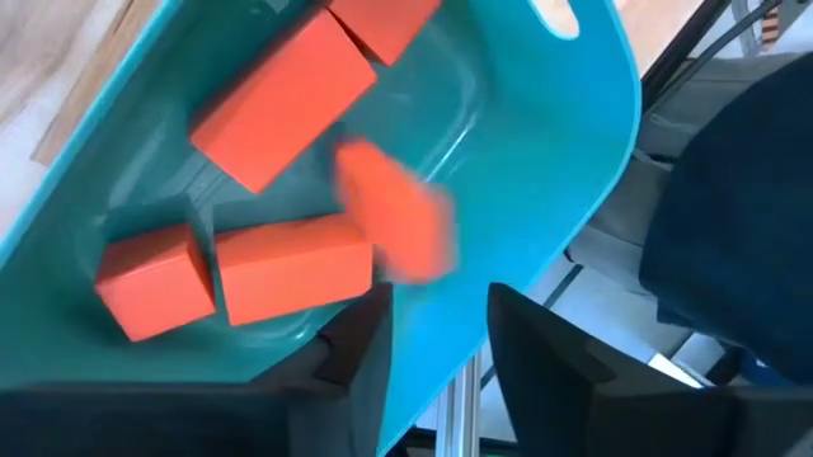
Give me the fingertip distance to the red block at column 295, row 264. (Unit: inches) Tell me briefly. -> Approximately 3.2 inches.
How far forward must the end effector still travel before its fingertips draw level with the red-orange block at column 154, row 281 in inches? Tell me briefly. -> Roughly 1.5 inches.
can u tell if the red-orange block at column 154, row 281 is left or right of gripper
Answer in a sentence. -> The answer is left.
